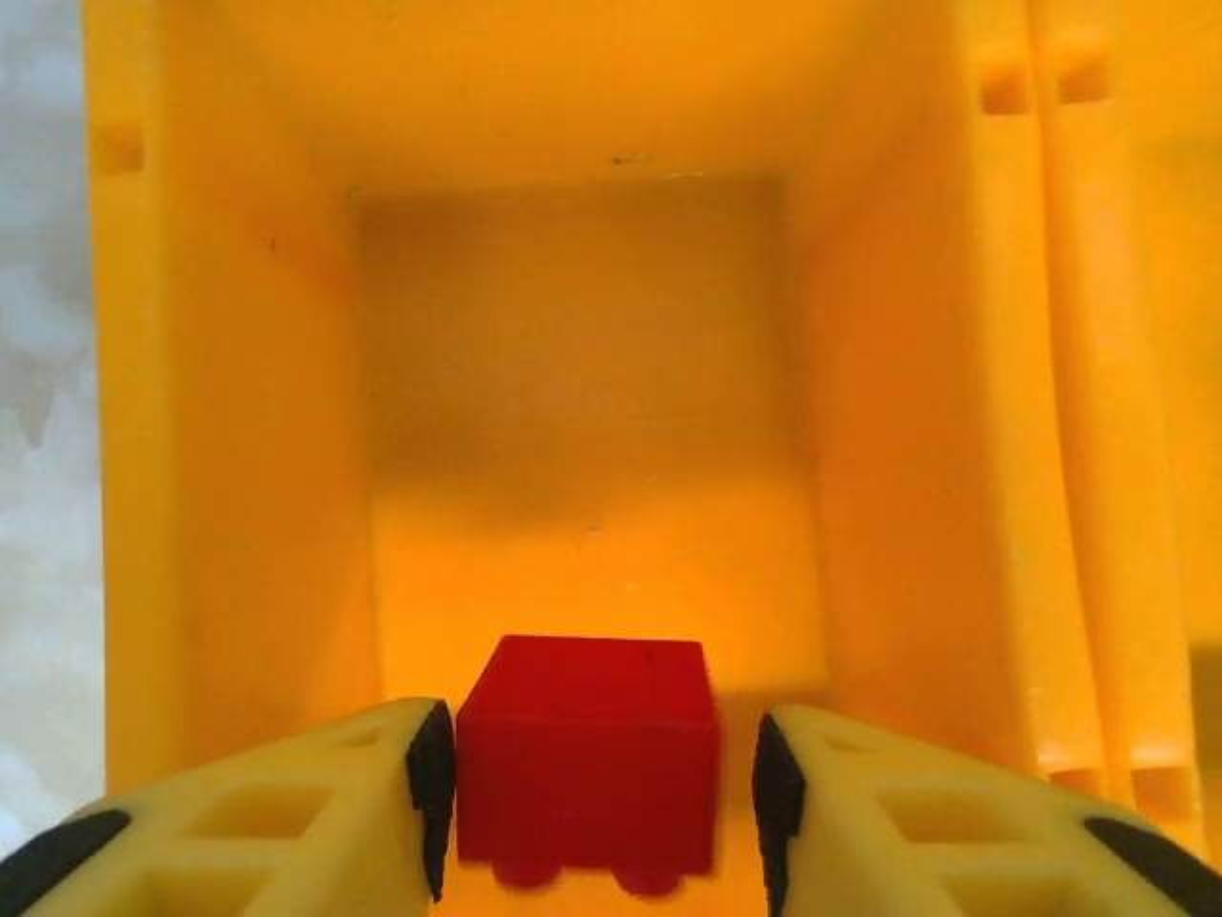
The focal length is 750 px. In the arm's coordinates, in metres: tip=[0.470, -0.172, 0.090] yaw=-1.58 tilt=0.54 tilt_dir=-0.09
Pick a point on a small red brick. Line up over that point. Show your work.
Small red brick: at (589, 761)
Where the gripper would land: (604, 739)
Offset right in the picture ~ -0.002 m
Offset up in the picture ~ -0.001 m
Picture right, in the arm's axes = (cos(yaw), sin(yaw)) = (cos(-1.58), sin(-1.58)) = (-0.009, -1.000)
Picture up, in the arm's axes = (-sin(yaw), cos(yaw)) = (1.000, -0.009)
Move = offset right * picture right + offset up * picture up = -0.002 * (-0.009, -1.000) + (-0.001) * (1.000, -0.009) = (-0.001, 0.002) m
Goal = tip + move = (0.470, -0.172) + (-0.001, 0.002) = (0.469, -0.170) m
Distance to move = sqrt((-0.001)**2 + 0.002**2) = 0.002 m
Lined up already (within 0.02 m)? 0.002 < 0.02, so yes
